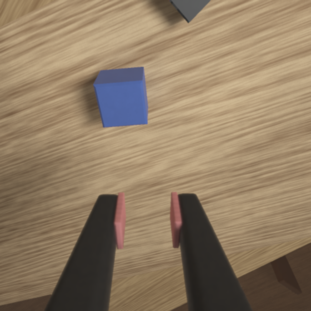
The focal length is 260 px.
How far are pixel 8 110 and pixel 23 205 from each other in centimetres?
9.9

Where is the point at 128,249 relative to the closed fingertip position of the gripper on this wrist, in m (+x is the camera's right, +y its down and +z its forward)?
(-0.027, 0.085, 0.191)

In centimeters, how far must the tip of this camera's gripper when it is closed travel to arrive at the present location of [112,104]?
8.0

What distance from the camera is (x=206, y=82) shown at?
17.6 cm

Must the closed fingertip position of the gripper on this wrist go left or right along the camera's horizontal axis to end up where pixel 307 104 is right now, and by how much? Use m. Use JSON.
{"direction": "right", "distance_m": 0.111}

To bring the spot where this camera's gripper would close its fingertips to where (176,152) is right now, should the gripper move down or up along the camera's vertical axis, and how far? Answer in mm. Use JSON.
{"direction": "up", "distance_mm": 20}

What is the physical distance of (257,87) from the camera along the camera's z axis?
0.178 metres

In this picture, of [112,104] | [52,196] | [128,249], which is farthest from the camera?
[128,249]

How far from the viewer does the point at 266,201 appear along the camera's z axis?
243mm

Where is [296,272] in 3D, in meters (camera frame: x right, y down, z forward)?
(0.933, 0.776, 1.716)

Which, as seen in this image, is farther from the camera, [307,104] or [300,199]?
[300,199]

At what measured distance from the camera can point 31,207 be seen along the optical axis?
0.245 meters

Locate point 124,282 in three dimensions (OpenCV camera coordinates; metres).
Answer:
(-0.039, 0.158, 0.325)

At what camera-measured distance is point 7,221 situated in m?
0.257

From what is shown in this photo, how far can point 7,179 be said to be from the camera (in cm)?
22.5

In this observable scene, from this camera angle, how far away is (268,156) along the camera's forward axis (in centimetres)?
21.2

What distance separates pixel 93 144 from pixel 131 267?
17.4 centimetres

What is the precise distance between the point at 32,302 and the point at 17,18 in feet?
7.476

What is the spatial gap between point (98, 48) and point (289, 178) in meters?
0.186

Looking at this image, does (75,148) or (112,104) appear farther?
(75,148)

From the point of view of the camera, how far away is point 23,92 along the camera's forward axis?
0.179 metres

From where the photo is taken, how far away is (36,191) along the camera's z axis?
23.3cm

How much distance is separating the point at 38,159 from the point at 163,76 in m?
0.122

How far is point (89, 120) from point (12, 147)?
6.9cm

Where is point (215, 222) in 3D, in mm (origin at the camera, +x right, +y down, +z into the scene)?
(60, 67, 260)

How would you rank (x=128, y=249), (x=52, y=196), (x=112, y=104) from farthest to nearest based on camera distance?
(x=128, y=249), (x=52, y=196), (x=112, y=104)
